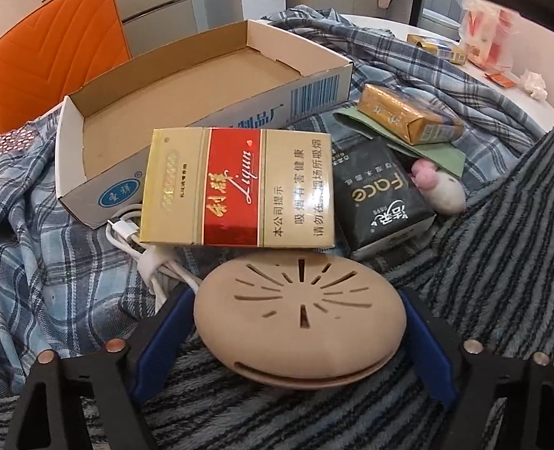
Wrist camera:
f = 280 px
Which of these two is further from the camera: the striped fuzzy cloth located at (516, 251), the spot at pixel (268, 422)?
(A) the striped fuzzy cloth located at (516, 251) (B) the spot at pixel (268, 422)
A

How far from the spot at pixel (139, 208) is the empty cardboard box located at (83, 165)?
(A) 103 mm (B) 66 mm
A

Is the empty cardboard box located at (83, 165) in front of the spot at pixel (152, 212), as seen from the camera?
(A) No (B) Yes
A

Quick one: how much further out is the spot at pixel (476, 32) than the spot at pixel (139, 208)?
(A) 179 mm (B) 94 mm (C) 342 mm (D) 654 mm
B

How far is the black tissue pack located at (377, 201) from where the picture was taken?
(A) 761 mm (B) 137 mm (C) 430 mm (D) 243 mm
B

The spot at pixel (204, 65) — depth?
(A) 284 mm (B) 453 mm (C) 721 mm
A

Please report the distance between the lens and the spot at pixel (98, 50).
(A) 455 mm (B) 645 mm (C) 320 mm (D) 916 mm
C

